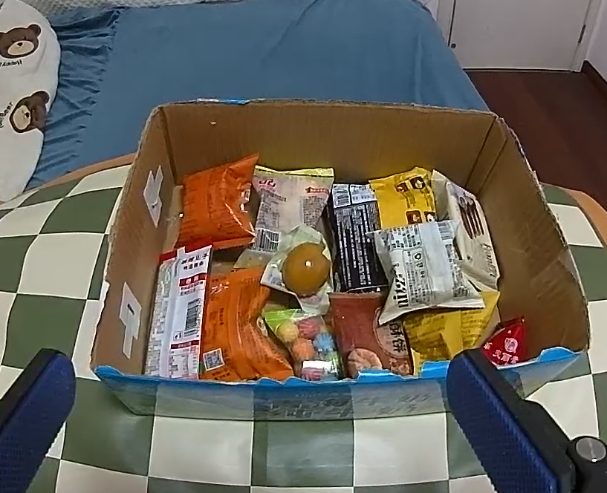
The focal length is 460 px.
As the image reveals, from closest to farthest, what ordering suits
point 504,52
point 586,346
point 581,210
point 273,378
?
point 586,346 → point 273,378 → point 581,210 → point 504,52

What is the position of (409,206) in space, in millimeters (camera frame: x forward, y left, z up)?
(419, -98, 36)

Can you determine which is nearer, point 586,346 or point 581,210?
point 586,346

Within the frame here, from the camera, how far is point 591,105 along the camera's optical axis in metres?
1.813

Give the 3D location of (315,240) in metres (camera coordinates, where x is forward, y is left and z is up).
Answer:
(0.402, -0.010, 0.005)

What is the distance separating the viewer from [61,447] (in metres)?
0.313

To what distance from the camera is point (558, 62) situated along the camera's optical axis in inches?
75.71

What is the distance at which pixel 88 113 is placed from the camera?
1123 millimetres

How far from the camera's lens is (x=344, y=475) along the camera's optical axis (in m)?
0.329

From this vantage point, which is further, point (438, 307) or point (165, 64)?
point (165, 64)

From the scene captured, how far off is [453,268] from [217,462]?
0.235 meters

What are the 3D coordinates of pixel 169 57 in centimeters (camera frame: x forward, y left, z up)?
(124.4, 39.5, 56.3)

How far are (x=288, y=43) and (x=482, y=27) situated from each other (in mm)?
1056

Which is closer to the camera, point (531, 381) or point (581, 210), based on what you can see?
point (531, 381)

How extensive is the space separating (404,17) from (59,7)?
1267 mm

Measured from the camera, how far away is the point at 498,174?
42.4cm

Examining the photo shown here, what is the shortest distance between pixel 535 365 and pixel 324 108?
0.280m

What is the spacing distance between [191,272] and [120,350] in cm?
10.1

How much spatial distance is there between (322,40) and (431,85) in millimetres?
369

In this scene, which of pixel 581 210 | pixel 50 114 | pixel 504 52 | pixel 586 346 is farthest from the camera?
pixel 504 52

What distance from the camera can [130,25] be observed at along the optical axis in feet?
4.433

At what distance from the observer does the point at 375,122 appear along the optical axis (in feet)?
1.370

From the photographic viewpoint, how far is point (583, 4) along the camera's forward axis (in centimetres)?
163.9
